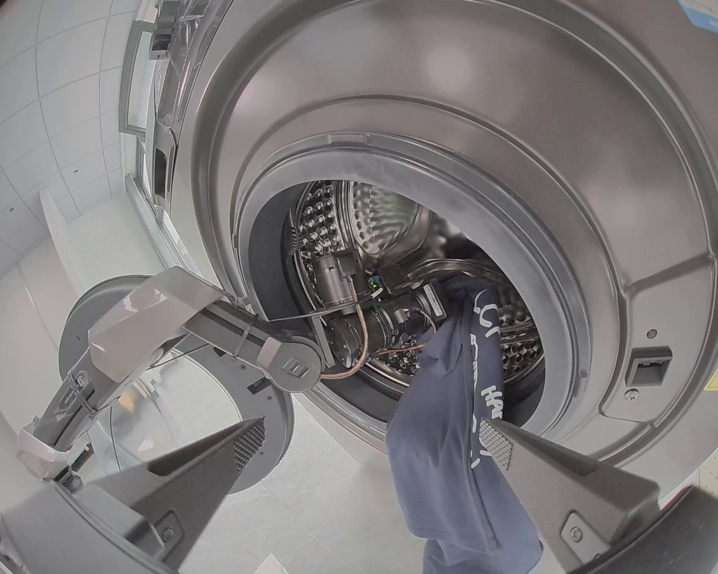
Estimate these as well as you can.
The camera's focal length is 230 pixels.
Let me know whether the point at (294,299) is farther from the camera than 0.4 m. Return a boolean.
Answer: false
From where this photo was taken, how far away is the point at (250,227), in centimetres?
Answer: about 18.0 cm
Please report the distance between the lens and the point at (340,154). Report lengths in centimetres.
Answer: about 9.9 cm
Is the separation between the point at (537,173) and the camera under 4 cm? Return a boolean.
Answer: false
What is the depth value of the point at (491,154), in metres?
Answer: about 0.070 m
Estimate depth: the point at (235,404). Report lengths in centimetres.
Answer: about 30.9 cm
